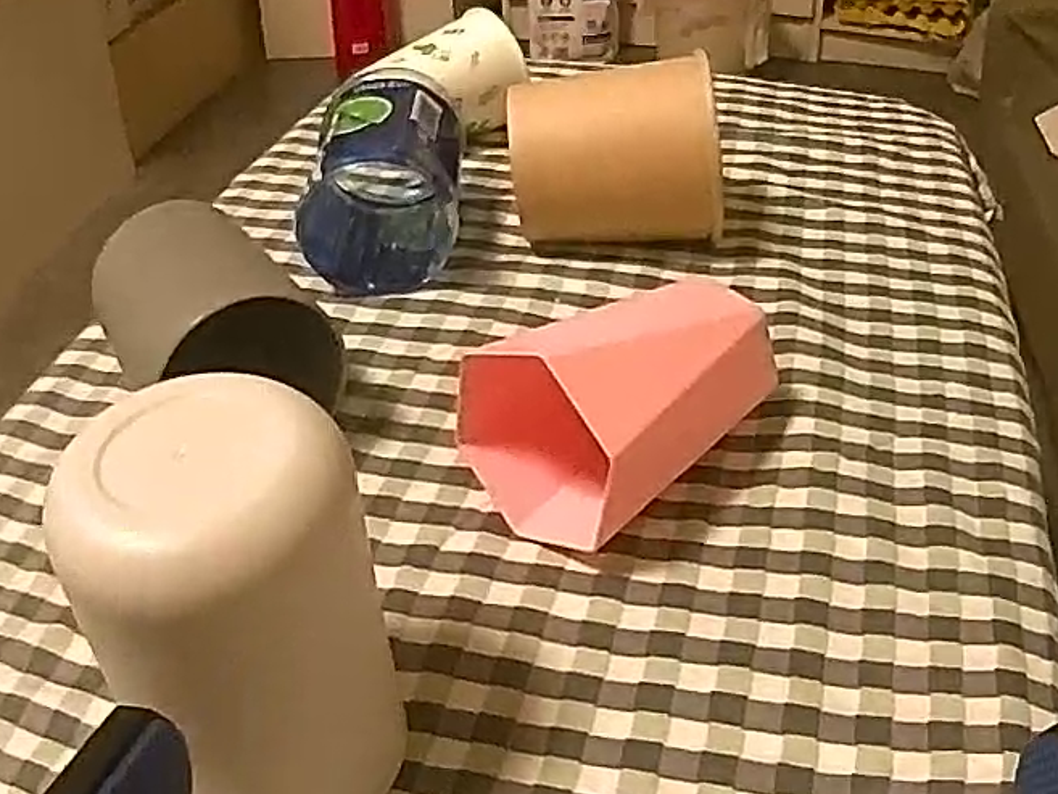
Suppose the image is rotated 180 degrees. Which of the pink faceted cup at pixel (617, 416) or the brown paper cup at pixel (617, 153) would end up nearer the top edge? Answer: the pink faceted cup
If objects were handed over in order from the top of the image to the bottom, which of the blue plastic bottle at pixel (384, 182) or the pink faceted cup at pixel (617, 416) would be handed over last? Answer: the pink faceted cup
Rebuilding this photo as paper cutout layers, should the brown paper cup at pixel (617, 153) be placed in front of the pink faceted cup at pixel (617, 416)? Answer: no
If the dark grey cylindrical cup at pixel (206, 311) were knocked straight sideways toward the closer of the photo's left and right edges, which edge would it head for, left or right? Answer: left
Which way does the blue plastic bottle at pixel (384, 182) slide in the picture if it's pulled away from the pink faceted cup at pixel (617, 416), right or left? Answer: left
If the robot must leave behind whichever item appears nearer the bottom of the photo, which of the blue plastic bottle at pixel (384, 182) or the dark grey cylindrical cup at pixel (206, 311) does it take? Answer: the blue plastic bottle
